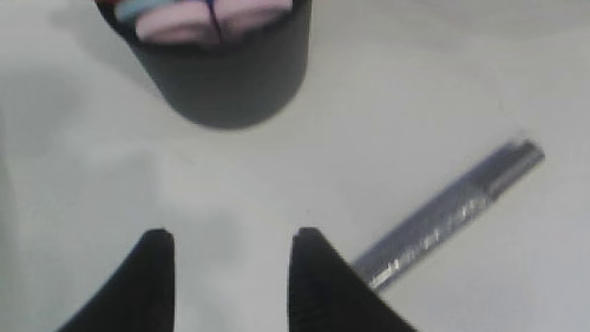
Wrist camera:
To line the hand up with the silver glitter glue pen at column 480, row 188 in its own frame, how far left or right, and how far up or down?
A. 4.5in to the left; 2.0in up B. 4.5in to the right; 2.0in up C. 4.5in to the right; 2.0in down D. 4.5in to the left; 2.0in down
C. 4.5in to the right; 2.0in down

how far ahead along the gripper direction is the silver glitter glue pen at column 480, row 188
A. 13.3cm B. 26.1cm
A. 13.3cm

